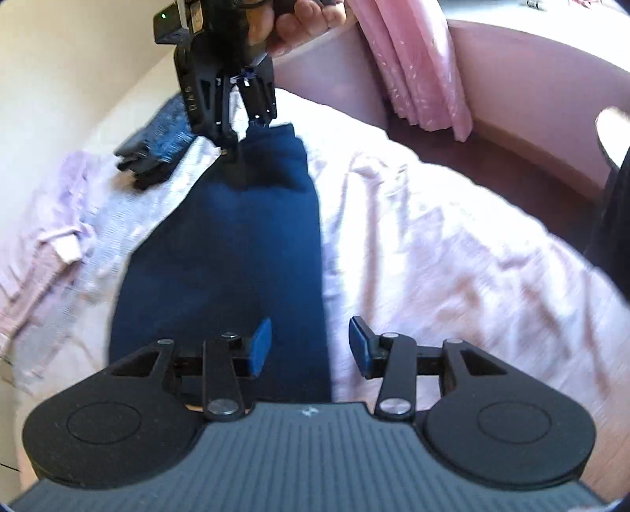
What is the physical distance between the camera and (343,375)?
0.184m

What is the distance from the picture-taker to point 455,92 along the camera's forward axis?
2.525 ft

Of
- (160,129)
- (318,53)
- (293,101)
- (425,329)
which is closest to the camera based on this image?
(425,329)

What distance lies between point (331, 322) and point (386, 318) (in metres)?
0.040

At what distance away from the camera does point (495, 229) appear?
181mm

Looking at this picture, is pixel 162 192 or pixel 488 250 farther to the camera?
pixel 162 192

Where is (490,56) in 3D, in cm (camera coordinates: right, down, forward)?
(50.1, -56.6, 57.0)

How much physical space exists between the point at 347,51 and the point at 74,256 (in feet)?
3.491

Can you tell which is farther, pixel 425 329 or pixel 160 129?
pixel 160 129

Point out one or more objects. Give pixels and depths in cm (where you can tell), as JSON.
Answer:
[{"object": "pink curtain", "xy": [414, 67], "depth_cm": 77.6}, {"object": "long navy blue garment", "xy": [228, 252]}, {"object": "lilac garment", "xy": [51, 229]}, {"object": "pale bed sheet", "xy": [433, 256], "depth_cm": 19.8}]

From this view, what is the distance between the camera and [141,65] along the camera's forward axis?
2.854 feet

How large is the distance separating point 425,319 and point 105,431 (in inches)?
7.07

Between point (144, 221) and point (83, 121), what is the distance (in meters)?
0.848

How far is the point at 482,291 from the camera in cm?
16.6

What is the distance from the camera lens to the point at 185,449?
46mm

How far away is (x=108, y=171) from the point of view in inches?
30.23

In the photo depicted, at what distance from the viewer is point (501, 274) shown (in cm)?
16.5

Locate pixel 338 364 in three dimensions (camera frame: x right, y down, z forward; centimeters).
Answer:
(1.8, 7.1, 19.1)
